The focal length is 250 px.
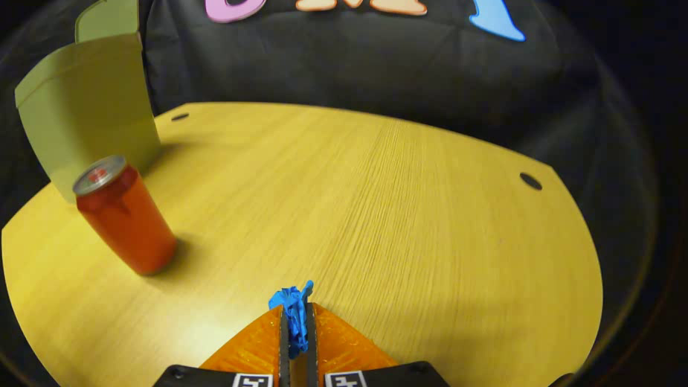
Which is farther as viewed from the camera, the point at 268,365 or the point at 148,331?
the point at 148,331

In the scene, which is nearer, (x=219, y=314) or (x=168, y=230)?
(x=219, y=314)

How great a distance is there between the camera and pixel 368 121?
51.7 centimetres

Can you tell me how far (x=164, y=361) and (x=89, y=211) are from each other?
146mm

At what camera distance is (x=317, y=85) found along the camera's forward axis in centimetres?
73.3

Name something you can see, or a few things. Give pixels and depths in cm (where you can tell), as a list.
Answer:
- can [126,216]: 13.0 cm
- blue crumpled paper [291,304]: 12.7 cm
- wooden table [387,210]: 27.9 cm
- bin [91,106]

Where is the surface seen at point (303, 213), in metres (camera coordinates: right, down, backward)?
(-0.044, 0.024, -0.262)

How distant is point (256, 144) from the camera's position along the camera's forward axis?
39.8 centimetres

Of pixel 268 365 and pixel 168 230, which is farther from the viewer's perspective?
pixel 168 230

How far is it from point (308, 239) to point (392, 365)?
0.169 meters

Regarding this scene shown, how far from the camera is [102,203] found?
109 mm

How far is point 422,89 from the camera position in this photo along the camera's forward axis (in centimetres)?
65.2

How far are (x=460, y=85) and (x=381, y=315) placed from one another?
0.711 meters

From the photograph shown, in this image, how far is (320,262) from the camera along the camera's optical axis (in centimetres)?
20.8

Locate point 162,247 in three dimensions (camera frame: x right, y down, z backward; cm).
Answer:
(-16.1, 5.1, -17.1)

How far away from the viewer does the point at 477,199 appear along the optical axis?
0.318 meters

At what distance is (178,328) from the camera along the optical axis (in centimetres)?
13.2

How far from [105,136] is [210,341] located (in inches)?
12.83
